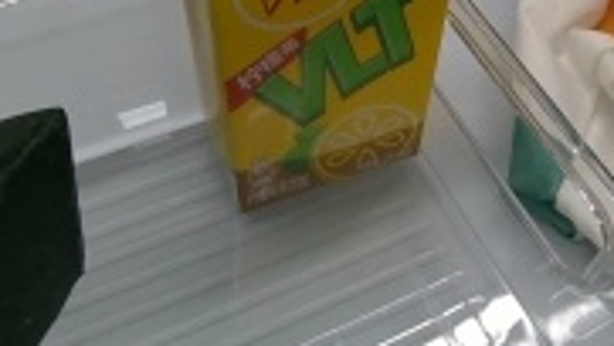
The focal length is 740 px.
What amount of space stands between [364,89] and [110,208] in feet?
0.306

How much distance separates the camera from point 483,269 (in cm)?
23.7

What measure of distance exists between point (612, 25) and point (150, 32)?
184 mm

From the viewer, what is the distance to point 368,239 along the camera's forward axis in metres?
0.240

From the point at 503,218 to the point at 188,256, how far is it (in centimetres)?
10.4

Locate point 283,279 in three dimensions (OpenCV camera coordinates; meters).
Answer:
(-0.007, 0.032, 0.232)

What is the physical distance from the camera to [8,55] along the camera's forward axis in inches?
10.88

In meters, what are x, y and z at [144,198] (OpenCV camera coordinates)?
(-0.053, 0.008, 0.246)

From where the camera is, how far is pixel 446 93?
0.274 m

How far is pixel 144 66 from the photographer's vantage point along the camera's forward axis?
0.907ft

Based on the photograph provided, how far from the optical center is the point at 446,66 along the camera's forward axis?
0.923 ft

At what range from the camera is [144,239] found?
0.779ft

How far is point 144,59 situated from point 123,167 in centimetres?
4.9

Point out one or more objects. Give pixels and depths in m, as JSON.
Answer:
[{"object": "carton", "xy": [320, 5], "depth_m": 0.176}]

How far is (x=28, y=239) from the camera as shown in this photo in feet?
0.268

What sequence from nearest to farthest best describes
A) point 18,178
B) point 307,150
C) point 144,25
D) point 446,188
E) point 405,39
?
point 18,178
point 405,39
point 307,150
point 446,188
point 144,25

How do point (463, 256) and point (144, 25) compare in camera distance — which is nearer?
point (463, 256)

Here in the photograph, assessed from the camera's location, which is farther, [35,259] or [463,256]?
[463,256]
